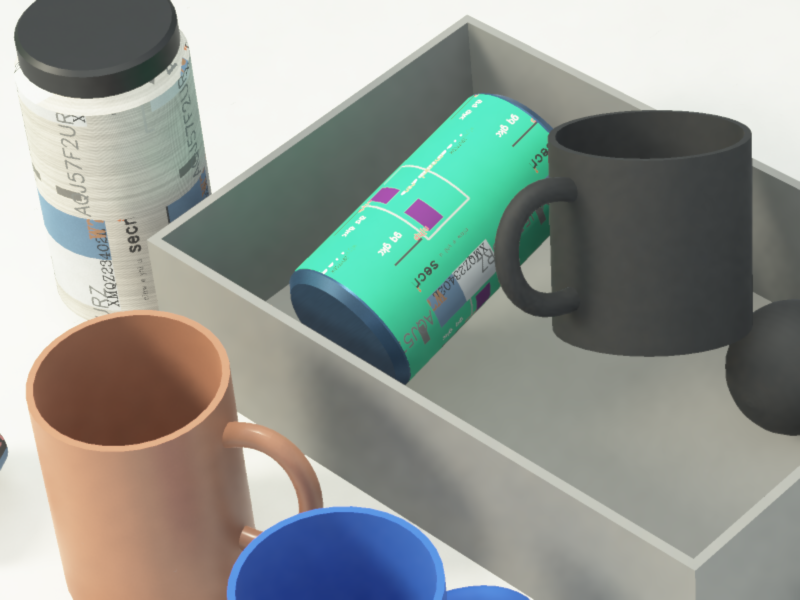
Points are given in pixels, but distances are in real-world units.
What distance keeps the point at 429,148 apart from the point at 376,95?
3.37 inches

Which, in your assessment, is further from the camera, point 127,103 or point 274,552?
point 127,103

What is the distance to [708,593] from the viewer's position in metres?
1.176

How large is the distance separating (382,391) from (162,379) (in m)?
0.091

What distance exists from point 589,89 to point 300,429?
20.4cm

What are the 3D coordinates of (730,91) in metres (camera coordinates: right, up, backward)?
(0.157, 0.099, -1.489)

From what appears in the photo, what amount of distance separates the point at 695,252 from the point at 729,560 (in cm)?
13.3

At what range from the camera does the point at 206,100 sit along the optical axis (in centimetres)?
151.6

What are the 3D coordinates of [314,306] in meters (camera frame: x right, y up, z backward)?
(-0.035, -0.003, -1.299)

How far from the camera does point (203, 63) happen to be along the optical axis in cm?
153.8

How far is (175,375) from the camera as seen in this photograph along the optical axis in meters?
1.266

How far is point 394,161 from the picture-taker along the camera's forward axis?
1426 millimetres

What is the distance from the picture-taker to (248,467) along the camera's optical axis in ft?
4.349

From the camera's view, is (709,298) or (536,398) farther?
(536,398)

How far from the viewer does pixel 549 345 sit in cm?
136.3

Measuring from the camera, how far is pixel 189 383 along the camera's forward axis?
126.6 centimetres

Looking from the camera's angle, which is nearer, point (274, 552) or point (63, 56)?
point (274, 552)
